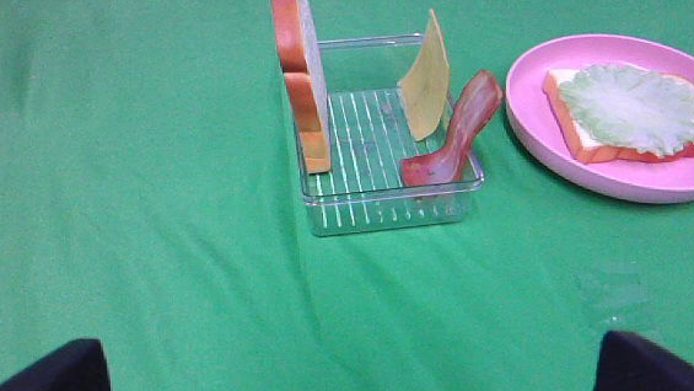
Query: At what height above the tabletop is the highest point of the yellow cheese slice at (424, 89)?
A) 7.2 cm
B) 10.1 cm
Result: A
